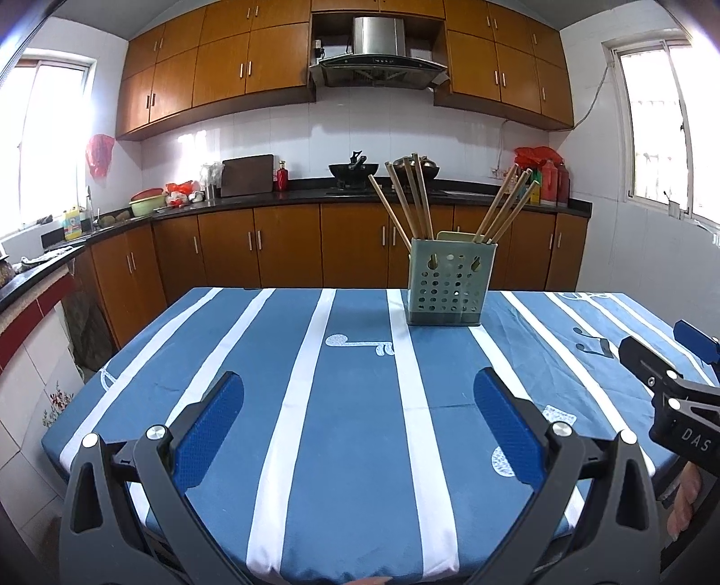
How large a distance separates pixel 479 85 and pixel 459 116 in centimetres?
40.6

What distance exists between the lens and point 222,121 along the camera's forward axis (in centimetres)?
166.9

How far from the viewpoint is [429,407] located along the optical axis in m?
0.277

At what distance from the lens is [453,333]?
41.9cm

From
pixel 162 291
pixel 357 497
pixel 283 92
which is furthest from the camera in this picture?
pixel 162 291

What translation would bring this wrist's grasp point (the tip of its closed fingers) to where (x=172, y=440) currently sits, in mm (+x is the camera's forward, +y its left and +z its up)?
(-69, 57, -11)

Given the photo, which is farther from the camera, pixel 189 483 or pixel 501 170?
pixel 501 170

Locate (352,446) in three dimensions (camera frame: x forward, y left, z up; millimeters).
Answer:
(231, 7, -144)

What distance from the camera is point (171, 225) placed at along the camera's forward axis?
1.411 meters

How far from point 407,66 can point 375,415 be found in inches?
70.86

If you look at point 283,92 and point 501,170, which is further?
point 501,170

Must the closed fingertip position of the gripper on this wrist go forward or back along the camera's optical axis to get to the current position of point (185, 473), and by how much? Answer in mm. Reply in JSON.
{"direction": "back", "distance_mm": 72}

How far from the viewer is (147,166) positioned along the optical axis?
1.729m

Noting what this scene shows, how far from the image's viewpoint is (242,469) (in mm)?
195

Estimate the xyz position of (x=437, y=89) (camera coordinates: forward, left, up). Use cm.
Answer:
(156.7, -57.1, 147.7)

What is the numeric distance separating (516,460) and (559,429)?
0.059 feet

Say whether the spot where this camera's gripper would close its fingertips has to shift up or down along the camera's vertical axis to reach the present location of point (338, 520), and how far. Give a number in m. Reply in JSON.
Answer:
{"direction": "down", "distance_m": 0.141}

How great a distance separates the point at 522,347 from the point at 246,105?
83.36 inches

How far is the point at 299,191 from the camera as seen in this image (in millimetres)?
1750

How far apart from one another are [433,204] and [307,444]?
1458 millimetres

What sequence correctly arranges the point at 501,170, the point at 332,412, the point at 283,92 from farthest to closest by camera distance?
the point at 501,170 > the point at 283,92 > the point at 332,412

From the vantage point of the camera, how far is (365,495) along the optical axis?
0.181m

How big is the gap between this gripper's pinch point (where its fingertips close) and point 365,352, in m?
0.251

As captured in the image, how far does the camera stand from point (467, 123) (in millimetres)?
1757

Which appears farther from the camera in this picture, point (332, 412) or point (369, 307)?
point (369, 307)

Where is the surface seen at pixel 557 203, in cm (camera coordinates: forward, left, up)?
(165.2, -152.5, 68.3)

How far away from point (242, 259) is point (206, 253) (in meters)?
0.249
